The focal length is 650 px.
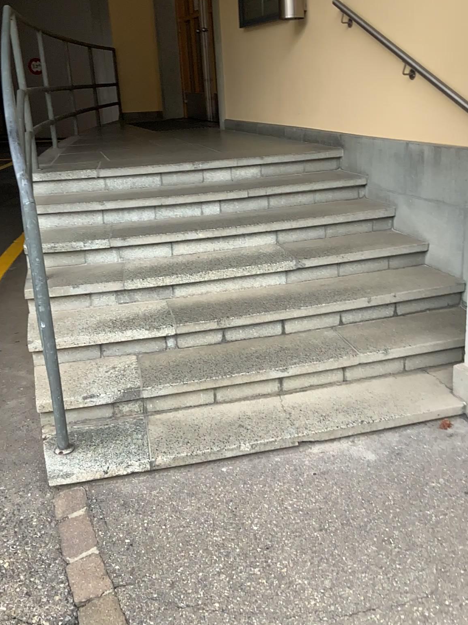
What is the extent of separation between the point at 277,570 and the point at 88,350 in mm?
1406

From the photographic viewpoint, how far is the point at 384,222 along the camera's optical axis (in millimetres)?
3841

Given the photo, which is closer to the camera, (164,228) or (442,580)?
(442,580)

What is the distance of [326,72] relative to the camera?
4.39m

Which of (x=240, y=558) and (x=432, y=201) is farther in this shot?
(x=432, y=201)

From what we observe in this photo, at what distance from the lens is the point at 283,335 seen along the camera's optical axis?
123 inches

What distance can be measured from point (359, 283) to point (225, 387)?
983 mm

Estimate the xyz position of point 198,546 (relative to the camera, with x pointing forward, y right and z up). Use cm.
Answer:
(216, -12, -76)

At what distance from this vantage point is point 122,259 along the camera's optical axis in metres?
3.45

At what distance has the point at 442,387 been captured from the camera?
9.43ft

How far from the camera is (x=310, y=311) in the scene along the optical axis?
324 centimetres

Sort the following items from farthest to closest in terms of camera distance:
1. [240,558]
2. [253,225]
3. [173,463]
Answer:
[253,225], [173,463], [240,558]

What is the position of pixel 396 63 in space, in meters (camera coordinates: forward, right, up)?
(3.59, 0.93, 1.41)

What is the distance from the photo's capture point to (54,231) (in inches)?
143

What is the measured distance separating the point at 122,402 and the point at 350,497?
3.43ft

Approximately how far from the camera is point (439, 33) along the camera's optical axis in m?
3.18

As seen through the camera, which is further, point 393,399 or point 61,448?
point 393,399

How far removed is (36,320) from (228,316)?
3.05 ft

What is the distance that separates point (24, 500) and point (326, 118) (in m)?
3.21

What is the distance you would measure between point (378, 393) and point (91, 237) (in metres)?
1.77

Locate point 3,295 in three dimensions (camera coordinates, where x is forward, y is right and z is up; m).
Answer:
(4.66, -1.64, 0.12)

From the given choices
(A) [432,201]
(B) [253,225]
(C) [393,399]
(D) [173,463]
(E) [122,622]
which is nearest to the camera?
(E) [122,622]

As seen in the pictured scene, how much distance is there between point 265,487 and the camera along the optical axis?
241 centimetres
